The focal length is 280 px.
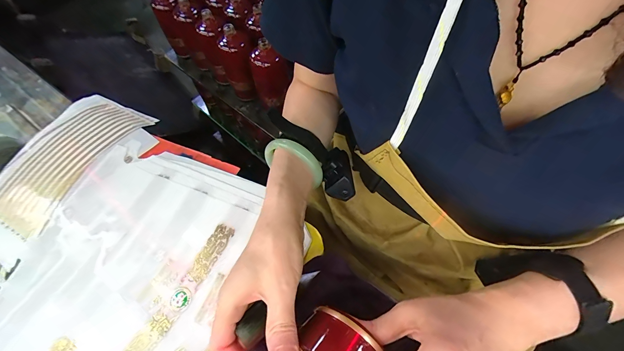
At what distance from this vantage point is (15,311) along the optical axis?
32.6 cm

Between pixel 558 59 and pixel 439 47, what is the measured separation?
0.07m

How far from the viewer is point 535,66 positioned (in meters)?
0.17

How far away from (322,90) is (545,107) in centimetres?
23.7

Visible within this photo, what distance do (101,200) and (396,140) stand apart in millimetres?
417

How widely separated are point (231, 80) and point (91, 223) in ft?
1.59

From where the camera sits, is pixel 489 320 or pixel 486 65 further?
pixel 489 320

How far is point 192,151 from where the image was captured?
0.43 meters

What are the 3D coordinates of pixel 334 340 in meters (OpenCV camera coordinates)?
(0.018, 0.134, 0.226)

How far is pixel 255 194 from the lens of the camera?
37.4cm

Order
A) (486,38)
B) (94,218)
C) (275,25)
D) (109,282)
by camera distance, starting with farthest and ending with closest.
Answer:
(94,218) > (109,282) > (275,25) > (486,38)

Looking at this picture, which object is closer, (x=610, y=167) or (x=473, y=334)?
(x=610, y=167)

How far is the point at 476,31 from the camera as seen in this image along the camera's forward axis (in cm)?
16.0

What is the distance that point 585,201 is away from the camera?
178 mm

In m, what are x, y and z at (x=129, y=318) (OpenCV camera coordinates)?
(-0.204, 0.159, 0.310)

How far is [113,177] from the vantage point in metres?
0.42

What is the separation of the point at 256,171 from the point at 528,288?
1.08 metres

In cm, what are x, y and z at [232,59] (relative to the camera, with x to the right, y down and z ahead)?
(-19.7, -28.6, 68.7)

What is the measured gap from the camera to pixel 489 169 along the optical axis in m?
0.20

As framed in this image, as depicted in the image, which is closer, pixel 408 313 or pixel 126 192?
pixel 408 313

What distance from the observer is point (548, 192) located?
0.18m

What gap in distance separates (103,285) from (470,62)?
0.43m

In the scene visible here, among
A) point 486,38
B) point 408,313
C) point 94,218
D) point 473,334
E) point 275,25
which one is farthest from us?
point 94,218
